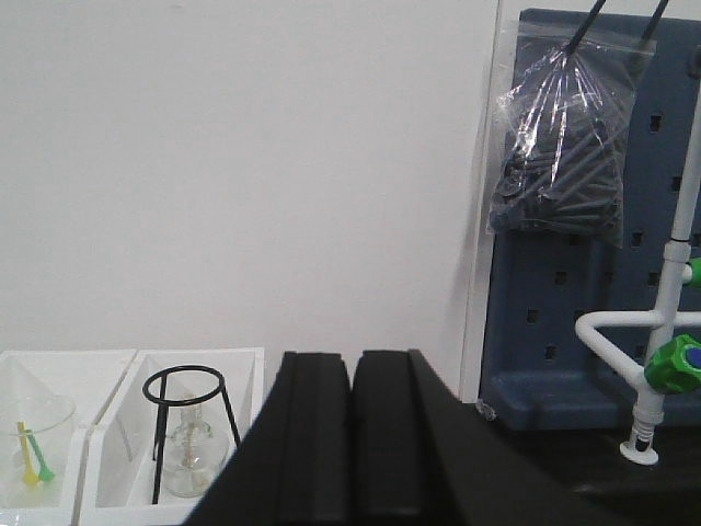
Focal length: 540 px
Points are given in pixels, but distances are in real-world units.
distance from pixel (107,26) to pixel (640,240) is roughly 75.4 cm
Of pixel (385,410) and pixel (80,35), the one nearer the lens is pixel (385,410).
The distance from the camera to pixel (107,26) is 65.4 cm.
